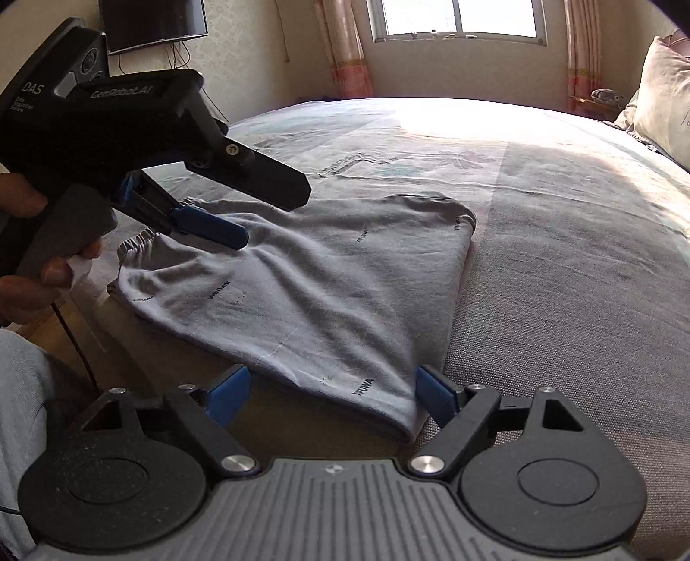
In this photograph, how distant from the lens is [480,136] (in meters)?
0.536

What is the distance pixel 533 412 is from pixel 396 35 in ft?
9.461

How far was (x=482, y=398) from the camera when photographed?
8.4 cm

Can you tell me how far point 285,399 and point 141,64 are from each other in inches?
80.55

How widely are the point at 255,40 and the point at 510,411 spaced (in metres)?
2.722

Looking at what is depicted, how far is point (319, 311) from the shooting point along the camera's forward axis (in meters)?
0.197

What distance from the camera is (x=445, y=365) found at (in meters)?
0.159

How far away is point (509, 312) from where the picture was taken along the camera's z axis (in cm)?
17.8

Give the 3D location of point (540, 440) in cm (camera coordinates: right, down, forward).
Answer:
(4.7, 3.3, 5.7)

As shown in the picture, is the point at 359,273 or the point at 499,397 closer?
the point at 499,397

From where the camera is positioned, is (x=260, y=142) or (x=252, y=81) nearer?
(x=260, y=142)

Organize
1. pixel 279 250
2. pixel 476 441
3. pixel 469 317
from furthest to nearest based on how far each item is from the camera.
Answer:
pixel 279 250, pixel 469 317, pixel 476 441

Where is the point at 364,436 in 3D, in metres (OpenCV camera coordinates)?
(0.014, 0.066, 0.143)

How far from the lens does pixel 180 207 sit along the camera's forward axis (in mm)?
197

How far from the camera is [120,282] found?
24.6 centimetres

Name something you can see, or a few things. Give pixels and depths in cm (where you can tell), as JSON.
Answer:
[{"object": "elastic band", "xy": [138, 246]}, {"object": "bed", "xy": [560, 268], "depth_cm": 20.2}, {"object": "grey garment", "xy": [310, 294], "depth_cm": 20.9}]

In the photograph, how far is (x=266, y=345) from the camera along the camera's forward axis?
181 millimetres

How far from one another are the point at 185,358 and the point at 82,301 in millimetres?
238
